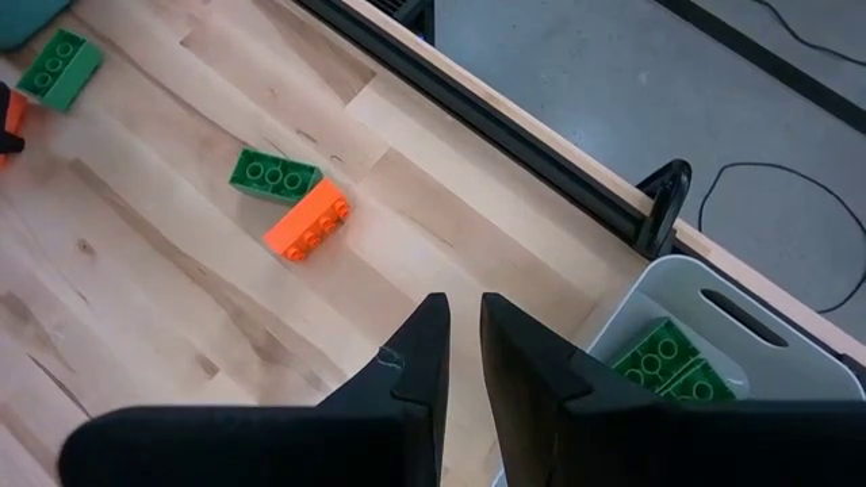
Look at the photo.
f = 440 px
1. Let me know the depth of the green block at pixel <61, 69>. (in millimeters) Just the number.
367
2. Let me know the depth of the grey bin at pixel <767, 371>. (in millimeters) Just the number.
293
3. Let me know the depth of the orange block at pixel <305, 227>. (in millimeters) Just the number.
321
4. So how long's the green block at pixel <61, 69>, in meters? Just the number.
0.064
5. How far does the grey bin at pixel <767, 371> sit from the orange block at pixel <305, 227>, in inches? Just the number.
13.1
